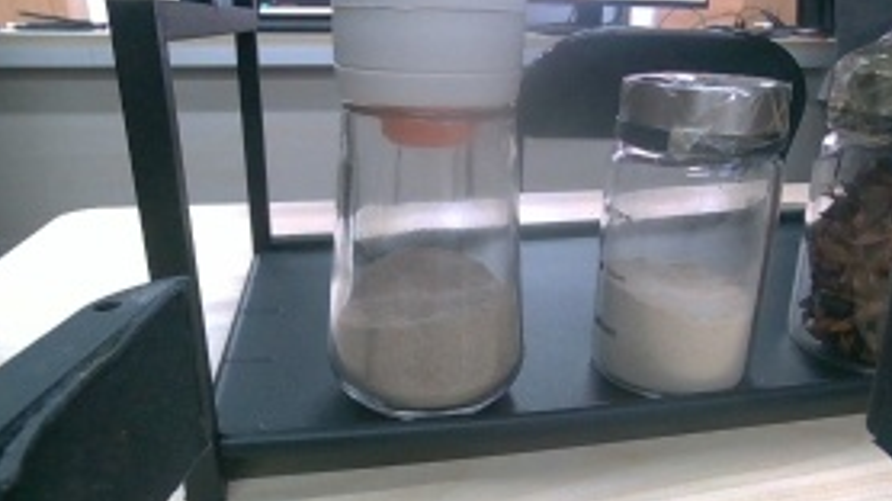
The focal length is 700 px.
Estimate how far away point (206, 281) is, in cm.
45.2
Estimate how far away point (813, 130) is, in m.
1.952
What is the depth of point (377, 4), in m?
0.208
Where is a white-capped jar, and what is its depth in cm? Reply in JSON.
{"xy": [425, 191], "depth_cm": 23.3}
